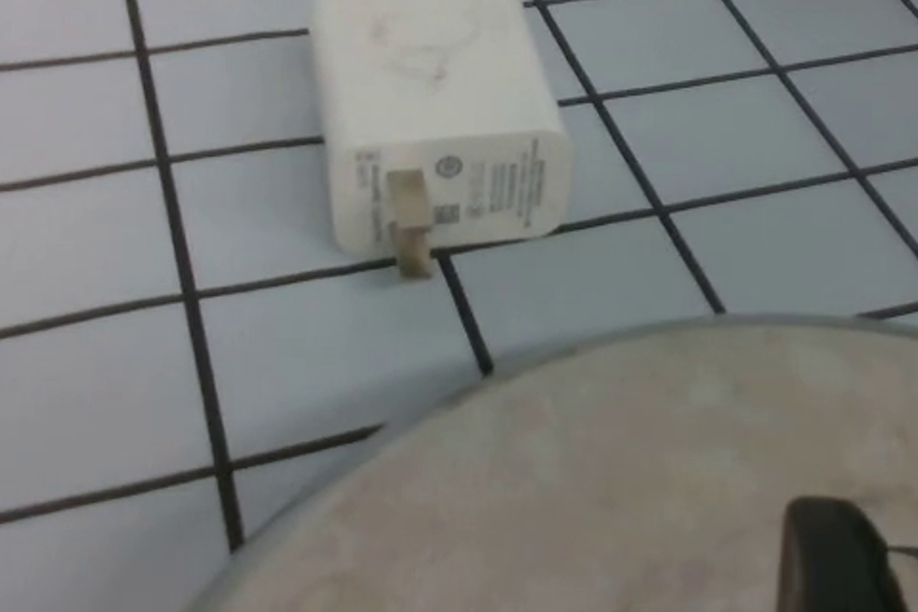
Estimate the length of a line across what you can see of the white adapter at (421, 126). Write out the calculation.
Physical size ≈ 4.5 cm
Edge pixels: (325, 138), (557, 111)
Apparent size = √((557 − 325)² + (138 − 111)²) = 234 px
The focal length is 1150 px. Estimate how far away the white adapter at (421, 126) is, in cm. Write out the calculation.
Depth = focal length × physical size ÷ apparent size = 1150 × 4.5 ÷ 234 = 22.1 cm
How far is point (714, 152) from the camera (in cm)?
26.7
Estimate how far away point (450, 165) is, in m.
0.219
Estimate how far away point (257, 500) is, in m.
0.186
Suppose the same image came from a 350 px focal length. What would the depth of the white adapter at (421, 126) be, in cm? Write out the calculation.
Depth = focal length × physical size ÷ apparent size = 350 × 4.5 ÷ 234 = 6.7 cm
